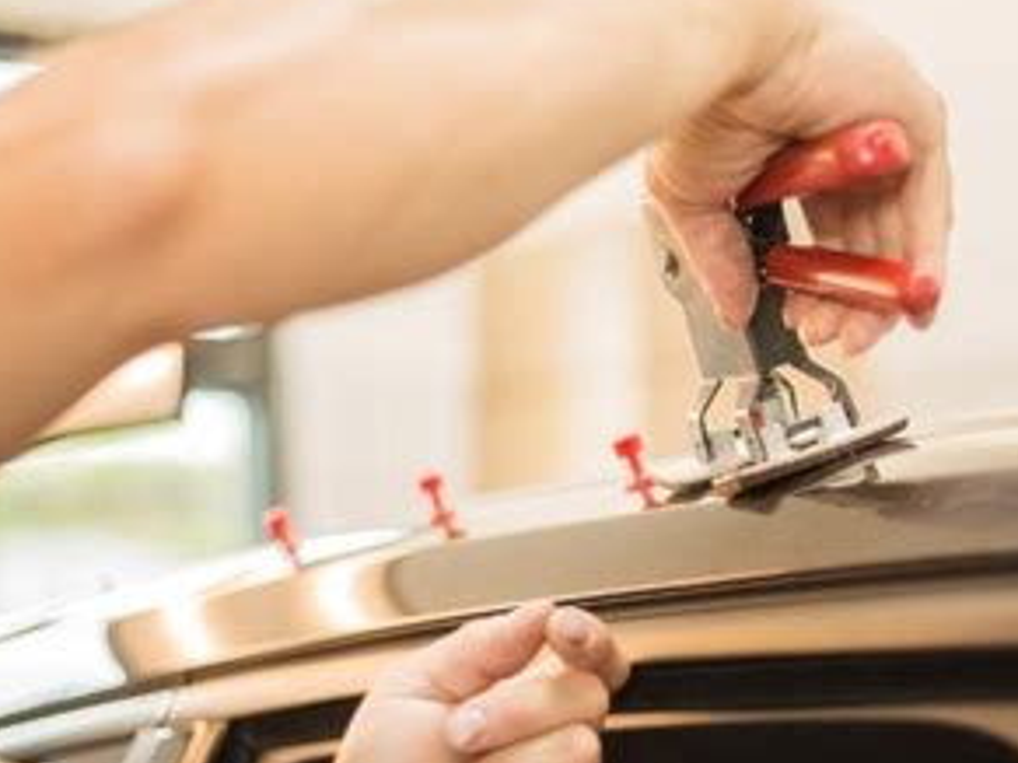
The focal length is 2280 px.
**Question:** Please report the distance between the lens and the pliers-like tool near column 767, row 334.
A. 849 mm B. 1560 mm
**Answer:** A

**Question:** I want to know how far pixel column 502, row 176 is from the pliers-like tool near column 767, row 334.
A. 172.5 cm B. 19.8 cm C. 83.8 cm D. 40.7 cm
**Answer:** B

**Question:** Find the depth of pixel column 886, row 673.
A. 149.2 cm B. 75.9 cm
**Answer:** B

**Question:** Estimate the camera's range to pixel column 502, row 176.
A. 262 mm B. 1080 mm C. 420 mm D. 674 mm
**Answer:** D

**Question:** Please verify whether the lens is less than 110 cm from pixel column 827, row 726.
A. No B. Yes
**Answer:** B

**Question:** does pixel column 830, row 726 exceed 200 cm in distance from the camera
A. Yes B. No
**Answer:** B

